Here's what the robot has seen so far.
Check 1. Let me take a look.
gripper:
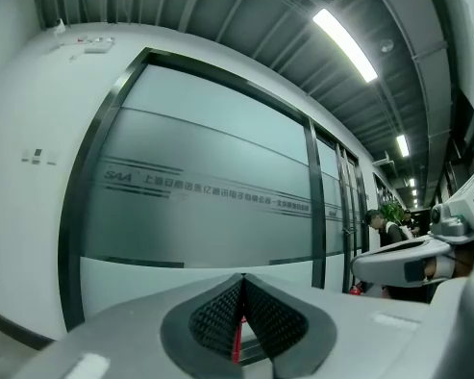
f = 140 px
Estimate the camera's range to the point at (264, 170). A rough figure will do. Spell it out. One hundred twenty-seven centimetres
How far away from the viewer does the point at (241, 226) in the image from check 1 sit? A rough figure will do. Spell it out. One hundred four centimetres
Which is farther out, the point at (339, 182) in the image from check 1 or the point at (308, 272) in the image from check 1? The point at (339, 182) in the image from check 1
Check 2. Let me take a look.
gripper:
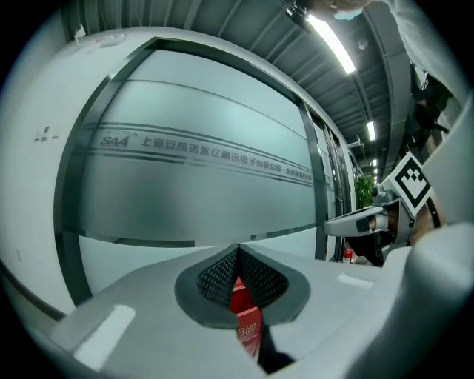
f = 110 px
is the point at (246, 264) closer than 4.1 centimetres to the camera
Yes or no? No
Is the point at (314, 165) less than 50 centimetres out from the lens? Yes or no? No
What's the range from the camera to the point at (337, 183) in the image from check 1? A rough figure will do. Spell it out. One hundred eighty-five centimetres
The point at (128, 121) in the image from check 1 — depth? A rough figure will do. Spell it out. Eighty-six centimetres
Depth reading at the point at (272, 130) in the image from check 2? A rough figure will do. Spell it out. Ninety-two centimetres
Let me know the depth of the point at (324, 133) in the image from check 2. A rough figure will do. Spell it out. One hundred sixty-two centimetres
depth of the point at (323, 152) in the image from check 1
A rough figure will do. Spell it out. One hundred eighty-four centimetres
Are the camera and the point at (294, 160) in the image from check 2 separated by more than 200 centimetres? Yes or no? No
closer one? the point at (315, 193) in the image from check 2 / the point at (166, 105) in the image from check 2 The point at (166, 105) in the image from check 2
